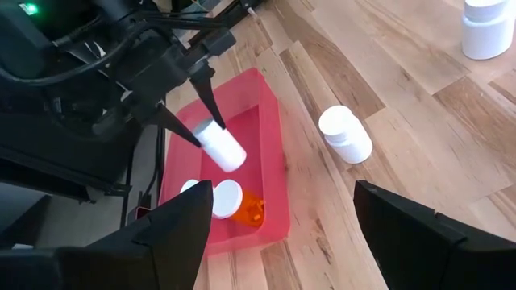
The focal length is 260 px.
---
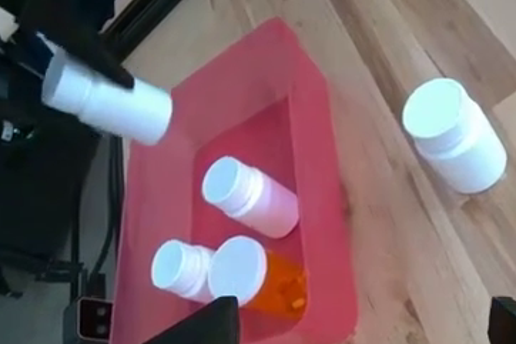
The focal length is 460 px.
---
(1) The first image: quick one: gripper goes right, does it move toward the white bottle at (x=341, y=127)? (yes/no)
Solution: Yes
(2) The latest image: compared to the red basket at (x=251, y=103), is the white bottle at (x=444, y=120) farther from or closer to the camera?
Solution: Closer
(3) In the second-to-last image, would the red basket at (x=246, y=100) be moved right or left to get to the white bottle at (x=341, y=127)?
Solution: Right
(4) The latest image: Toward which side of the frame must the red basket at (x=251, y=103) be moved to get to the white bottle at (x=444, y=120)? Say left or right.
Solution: Right
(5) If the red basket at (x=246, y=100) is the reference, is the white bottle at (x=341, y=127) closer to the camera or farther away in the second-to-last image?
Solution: Closer
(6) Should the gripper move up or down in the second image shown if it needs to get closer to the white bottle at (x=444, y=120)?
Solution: Up
